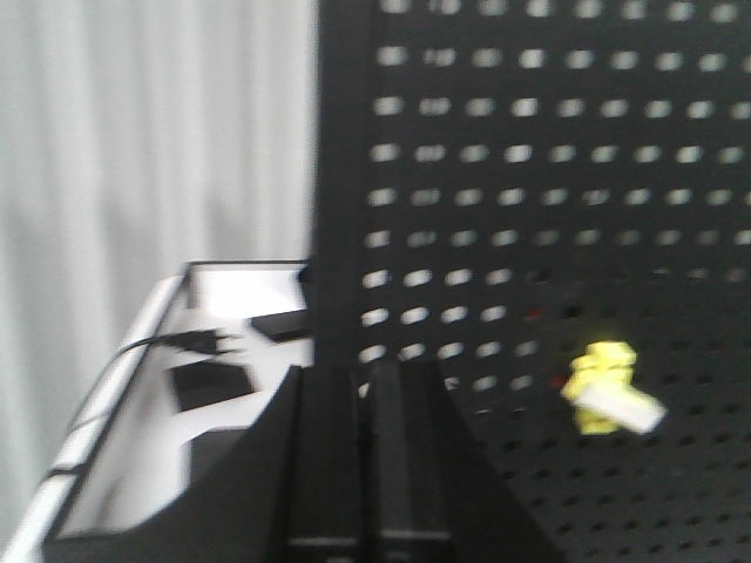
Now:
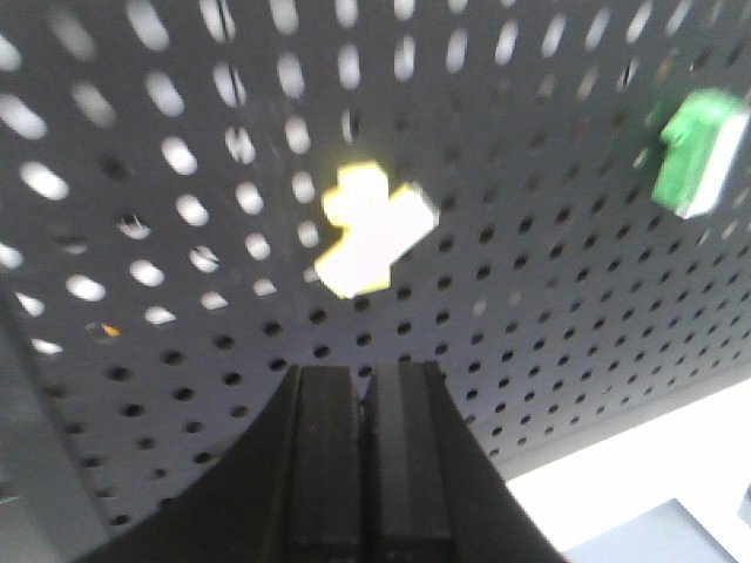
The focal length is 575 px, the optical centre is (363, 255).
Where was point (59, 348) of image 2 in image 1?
hidden
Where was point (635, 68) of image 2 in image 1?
out of view
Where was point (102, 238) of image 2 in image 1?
[430, 353]
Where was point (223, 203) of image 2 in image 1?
[509, 346]
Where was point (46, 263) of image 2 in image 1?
[393, 361]
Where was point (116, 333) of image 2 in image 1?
hidden
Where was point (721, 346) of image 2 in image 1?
out of view
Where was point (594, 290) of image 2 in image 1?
out of view
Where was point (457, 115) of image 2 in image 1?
[689, 318]
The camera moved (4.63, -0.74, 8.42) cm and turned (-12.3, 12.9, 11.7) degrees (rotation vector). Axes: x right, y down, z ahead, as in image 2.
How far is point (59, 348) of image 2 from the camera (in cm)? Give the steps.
Same point in image 1: hidden, so can't triangulate
Depth ≈ 16.6 cm
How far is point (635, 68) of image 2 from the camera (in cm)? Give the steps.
Same point in image 1: out of view, so can't triangulate
Depth ≈ 19.3 cm
